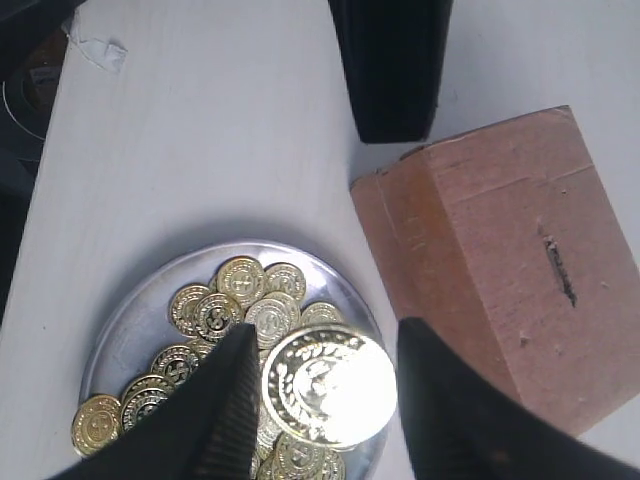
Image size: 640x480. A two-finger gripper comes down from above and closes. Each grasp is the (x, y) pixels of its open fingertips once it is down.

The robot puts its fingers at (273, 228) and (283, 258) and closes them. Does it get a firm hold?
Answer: No

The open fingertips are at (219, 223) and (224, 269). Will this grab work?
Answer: Yes

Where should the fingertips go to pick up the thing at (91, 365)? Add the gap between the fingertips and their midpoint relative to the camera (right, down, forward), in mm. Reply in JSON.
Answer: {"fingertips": [[210, 228], [219, 268]], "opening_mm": 28, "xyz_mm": [-70, 19, 336]}

